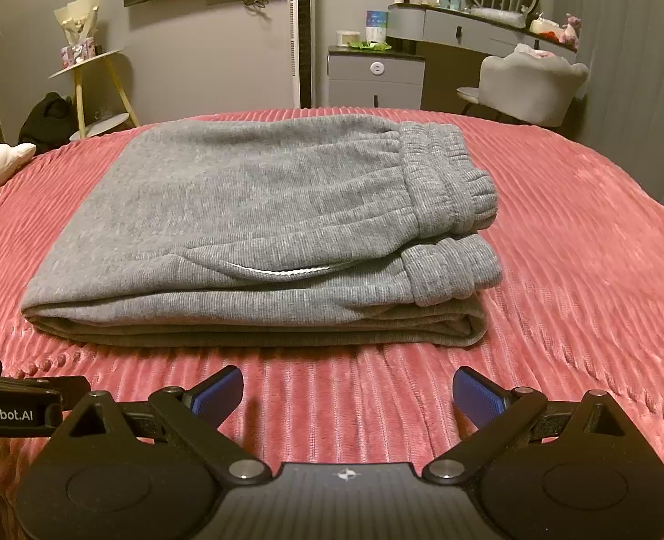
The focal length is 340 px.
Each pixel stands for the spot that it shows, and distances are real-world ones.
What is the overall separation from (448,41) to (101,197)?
150.0 centimetres

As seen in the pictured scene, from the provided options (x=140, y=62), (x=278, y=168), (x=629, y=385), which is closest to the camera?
(x=629, y=385)

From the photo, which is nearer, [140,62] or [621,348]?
[621,348]

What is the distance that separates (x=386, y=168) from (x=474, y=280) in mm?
95

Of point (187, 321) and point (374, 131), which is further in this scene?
point (374, 131)

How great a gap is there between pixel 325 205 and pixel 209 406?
14.2cm

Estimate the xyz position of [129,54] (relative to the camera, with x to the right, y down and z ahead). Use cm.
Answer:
(-126.7, -134.4, 151.5)

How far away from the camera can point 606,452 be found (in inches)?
1.78

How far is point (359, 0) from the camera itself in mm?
1361

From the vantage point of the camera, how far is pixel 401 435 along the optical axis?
151 mm

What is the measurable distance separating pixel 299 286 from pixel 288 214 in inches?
2.50

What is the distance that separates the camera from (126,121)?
1.708 metres

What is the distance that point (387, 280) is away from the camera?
6.70 inches

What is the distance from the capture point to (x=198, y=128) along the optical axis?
0.311 meters

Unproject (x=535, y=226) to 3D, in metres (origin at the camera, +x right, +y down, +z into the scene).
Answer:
(0.201, -0.046, 0.295)

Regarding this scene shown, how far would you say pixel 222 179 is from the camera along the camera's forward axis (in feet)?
0.852

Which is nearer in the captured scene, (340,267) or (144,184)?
(340,267)

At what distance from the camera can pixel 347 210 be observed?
194mm

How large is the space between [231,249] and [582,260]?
297mm

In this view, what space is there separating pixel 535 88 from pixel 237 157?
133.0 cm

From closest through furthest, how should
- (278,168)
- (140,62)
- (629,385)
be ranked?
(629,385), (278,168), (140,62)

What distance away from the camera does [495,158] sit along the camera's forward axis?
1.376ft

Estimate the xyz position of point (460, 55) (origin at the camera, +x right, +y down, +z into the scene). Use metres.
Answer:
(0.567, -0.995, 1.257)
